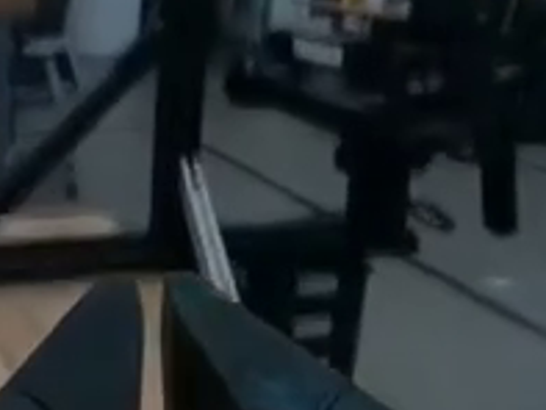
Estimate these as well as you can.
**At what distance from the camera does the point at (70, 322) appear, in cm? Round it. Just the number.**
9

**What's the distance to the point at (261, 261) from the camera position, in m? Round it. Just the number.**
0.89

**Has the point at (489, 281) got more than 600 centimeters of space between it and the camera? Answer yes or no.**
no

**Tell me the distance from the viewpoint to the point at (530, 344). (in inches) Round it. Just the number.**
111

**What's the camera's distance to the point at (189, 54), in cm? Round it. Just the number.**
80

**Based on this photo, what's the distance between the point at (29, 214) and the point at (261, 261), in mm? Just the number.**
303

